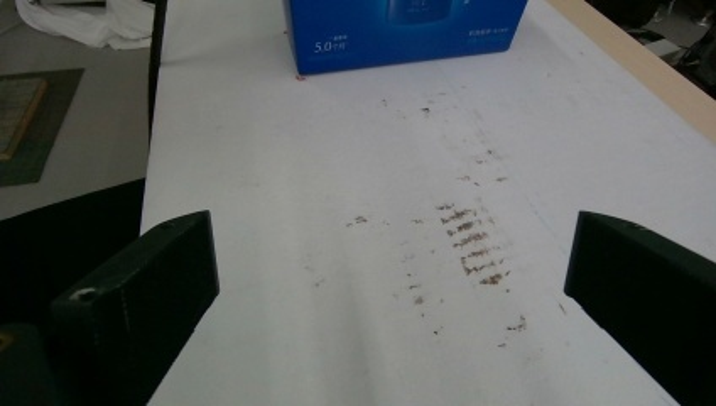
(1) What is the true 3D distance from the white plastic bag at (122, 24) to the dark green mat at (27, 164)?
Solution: About 73.3 centimetres.
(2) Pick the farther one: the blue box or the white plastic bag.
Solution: The white plastic bag.
